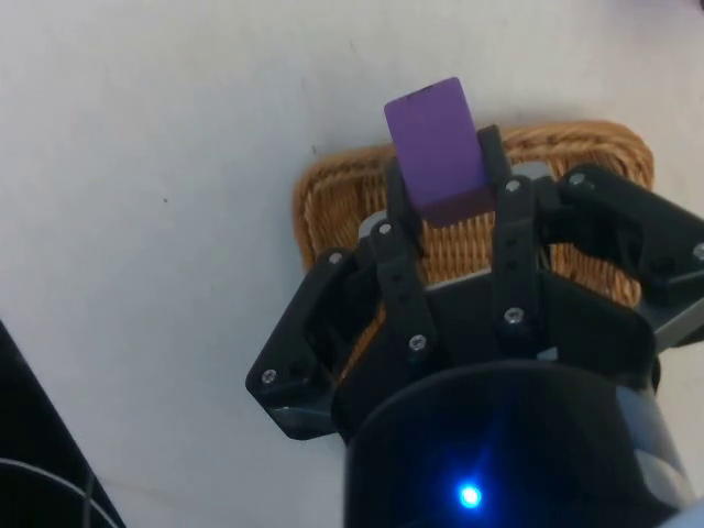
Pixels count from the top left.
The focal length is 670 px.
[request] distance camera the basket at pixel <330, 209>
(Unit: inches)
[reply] about 15.4 in
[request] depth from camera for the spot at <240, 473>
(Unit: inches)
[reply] about 24.1 in
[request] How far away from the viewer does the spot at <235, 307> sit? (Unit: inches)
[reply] about 19.8 in
